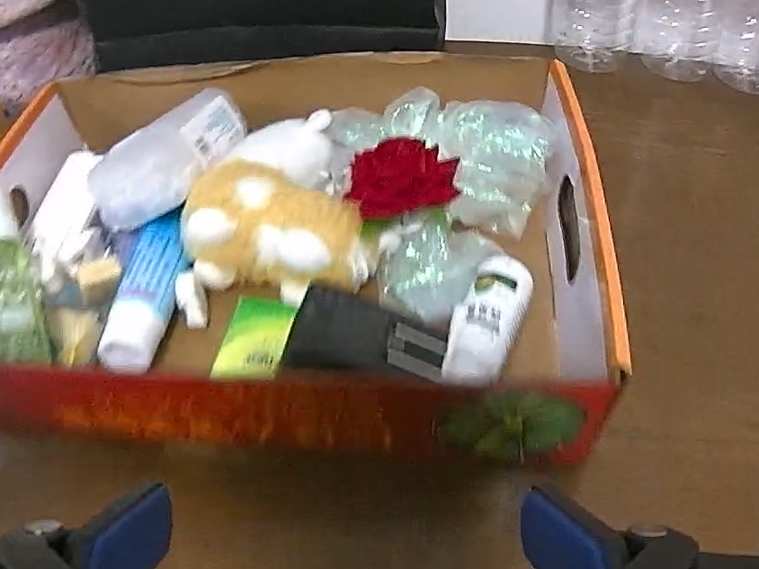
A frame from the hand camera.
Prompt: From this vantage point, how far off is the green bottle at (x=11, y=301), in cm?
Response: 30 cm

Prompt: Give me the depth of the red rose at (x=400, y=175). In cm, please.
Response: 31 cm

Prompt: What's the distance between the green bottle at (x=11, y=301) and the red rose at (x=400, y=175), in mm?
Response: 200 mm

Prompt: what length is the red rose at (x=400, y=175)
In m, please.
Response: 0.05 m

